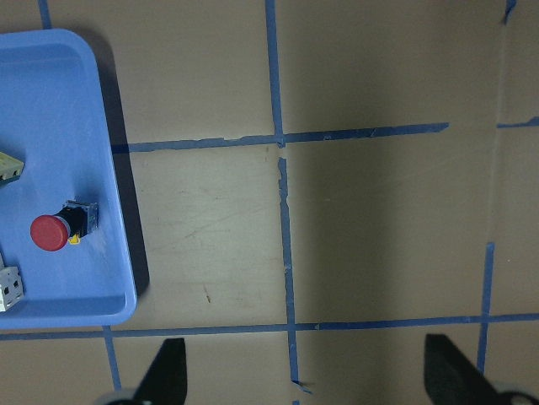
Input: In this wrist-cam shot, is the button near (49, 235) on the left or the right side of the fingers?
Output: Left
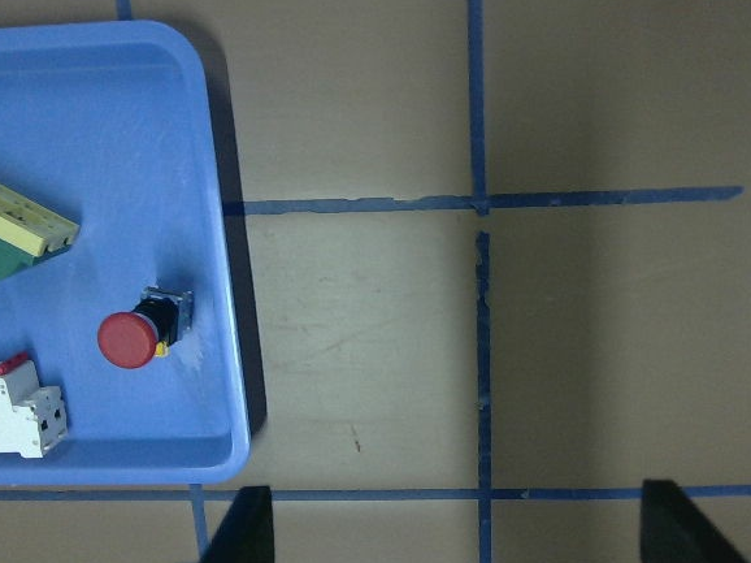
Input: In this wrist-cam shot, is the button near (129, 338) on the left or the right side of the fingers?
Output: Left
